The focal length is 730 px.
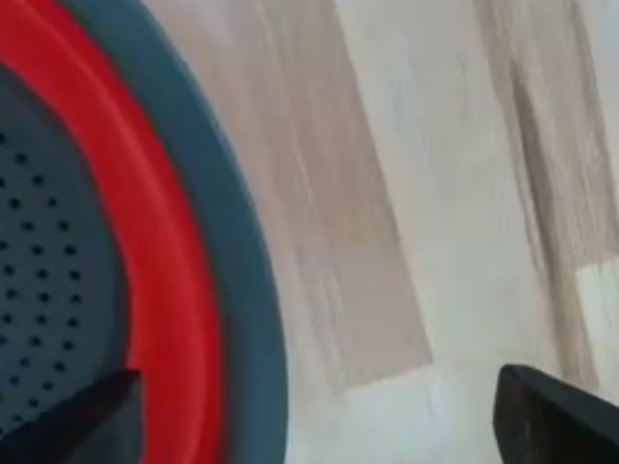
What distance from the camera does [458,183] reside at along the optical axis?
0.644 ft

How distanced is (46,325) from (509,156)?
129 mm

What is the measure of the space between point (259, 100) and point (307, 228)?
0.116ft

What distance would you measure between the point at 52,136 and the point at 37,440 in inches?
4.28

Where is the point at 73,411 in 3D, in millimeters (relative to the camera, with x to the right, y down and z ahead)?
(-29, 22, 87)

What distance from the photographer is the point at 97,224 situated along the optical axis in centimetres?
17.8

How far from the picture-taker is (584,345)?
208mm

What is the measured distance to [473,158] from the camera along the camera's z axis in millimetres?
195

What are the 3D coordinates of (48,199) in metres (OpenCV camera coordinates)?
(-0.064, -0.008, 0.177)

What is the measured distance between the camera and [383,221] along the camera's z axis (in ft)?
0.65

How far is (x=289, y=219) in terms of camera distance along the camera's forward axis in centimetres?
19.4

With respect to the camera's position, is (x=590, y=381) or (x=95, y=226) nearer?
(x=95, y=226)

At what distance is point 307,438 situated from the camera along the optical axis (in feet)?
0.68

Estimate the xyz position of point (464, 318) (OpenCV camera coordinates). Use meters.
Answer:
(0.043, 0.024, 0.204)

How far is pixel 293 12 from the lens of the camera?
185mm

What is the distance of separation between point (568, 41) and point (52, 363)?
0.16 meters

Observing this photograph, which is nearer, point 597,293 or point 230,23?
point 230,23

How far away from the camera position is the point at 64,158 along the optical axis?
0.17 m

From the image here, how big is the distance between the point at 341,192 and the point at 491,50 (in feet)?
0.17

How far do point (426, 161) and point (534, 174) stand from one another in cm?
2.9
